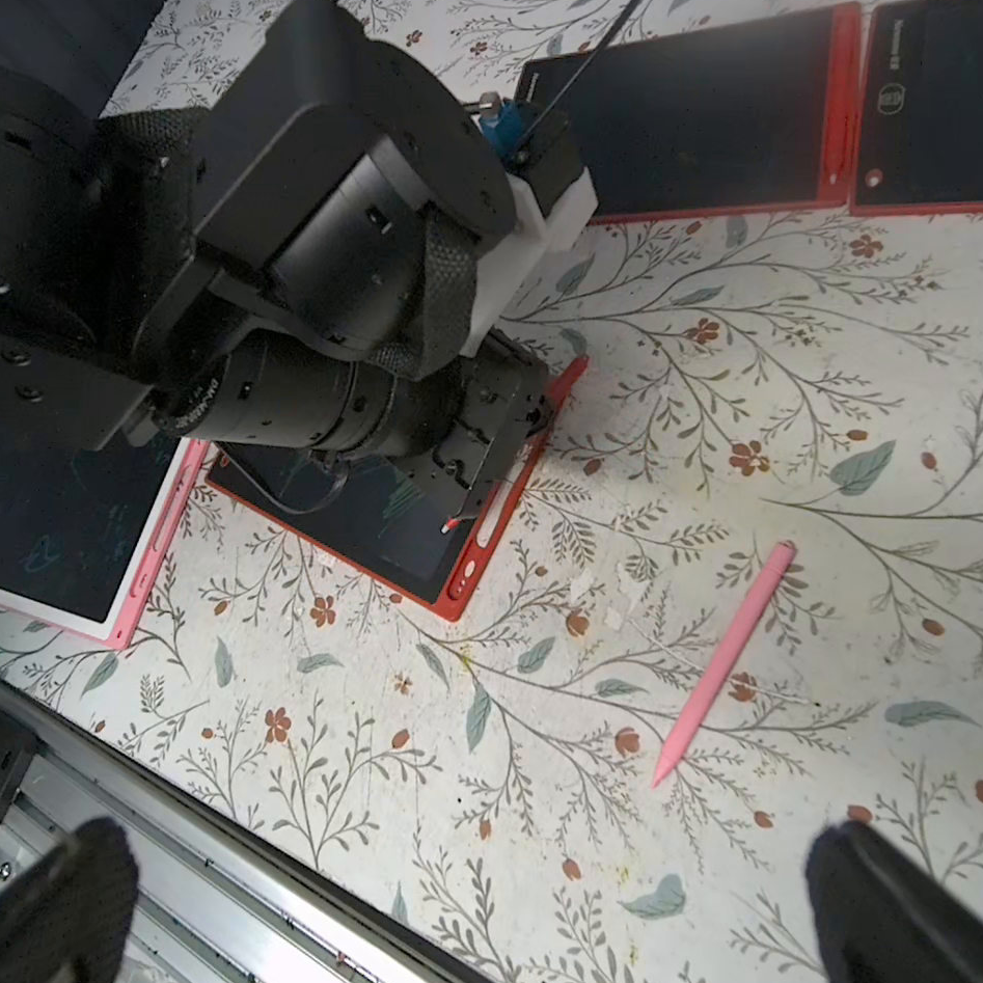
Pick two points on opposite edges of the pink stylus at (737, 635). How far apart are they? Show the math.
Real size ≈ 12.1 cm
Edges: (653, 784), (790, 543)
Size in pixels = √((790 − 653)² + (784 − 543)²) = 277 px
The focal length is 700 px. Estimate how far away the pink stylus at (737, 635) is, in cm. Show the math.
Distance = focal length × real size ÷ size in pixels = 700 × 12.1 ÷ 277 = 30.6 cm
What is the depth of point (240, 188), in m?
0.160
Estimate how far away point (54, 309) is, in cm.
15.7
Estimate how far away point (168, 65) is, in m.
0.742
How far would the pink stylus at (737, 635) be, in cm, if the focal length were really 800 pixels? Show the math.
Distance = focal length × real size ÷ size in pixels = 800 × 12.1 ÷ 277 = 34.9 cm
